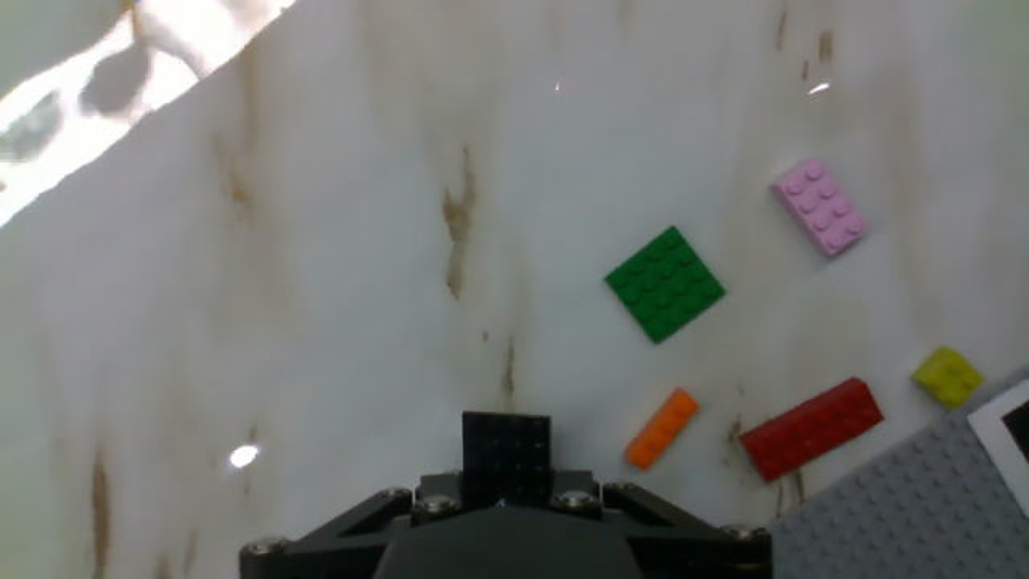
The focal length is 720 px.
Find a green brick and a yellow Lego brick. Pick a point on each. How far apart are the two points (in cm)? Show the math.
Green brick: at (666, 287), depth ≈ 26.6 cm
Yellow Lego brick: at (949, 377), depth ≈ 26.2 cm
Offset across the image ≈ 10.6 cm
Depth offset = 26.6 - 26.2 = 0.4 cm
Distance = sqrt(offset across the image^2 + depth offset^2) = sqrt(10.6^2 + 0.4^2) = 10.6 cm
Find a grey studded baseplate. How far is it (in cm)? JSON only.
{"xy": [920, 517], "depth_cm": 27.3}
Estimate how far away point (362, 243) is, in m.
0.271
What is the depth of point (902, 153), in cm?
26.3
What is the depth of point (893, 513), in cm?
27.5
